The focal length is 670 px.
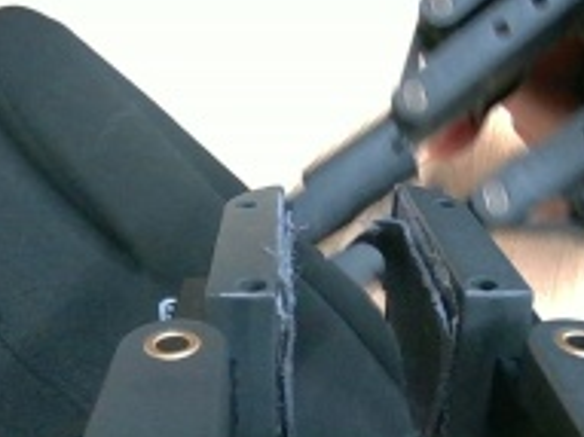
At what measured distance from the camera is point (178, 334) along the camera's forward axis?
7.4 centimetres

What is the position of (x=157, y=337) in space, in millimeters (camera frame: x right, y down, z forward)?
(-15, 13, 73)

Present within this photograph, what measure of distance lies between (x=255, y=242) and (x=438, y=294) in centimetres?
2.5

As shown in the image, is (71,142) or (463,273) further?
(71,142)

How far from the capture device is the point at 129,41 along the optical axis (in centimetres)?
19.4

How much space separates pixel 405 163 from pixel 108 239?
68 mm

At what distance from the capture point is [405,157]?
0.488 ft

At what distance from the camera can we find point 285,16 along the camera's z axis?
23.9 centimetres

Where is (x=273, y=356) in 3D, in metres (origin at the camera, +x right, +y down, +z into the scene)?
(-0.002, 0.017, 0.079)

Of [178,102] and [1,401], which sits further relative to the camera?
[178,102]

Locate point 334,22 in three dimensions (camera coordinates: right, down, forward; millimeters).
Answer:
(16, -73, 252)

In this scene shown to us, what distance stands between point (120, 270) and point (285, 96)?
94mm

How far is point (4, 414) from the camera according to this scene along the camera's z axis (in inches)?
4.44

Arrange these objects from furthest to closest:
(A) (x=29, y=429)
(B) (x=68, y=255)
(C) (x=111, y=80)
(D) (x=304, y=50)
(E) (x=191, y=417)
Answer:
(D) (x=304, y=50)
(C) (x=111, y=80)
(B) (x=68, y=255)
(A) (x=29, y=429)
(E) (x=191, y=417)

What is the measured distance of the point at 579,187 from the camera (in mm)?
134

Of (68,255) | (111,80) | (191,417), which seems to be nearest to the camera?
(191,417)

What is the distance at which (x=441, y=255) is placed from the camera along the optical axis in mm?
86

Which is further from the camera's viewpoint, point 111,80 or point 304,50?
point 304,50

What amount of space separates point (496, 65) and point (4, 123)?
0.112m

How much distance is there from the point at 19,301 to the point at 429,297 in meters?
0.085

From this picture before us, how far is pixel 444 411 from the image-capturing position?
0.263 feet

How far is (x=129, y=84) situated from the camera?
16.6 centimetres

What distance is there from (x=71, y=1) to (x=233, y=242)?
13.2 cm
